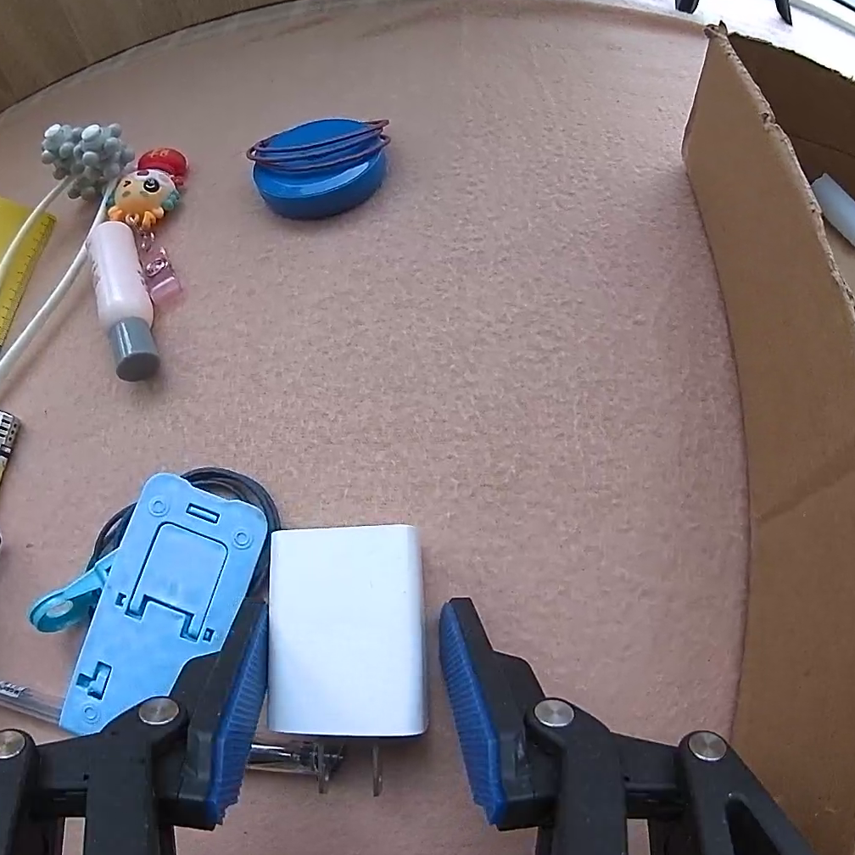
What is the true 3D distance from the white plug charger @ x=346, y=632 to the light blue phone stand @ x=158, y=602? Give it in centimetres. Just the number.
5.2
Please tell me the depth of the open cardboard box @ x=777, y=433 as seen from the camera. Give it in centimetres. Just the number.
9.6
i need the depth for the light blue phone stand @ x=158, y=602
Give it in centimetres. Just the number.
12.5
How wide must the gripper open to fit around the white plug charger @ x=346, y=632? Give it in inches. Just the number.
1.3
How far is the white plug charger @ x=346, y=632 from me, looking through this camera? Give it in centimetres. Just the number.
10.7
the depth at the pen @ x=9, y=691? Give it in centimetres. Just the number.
13.7
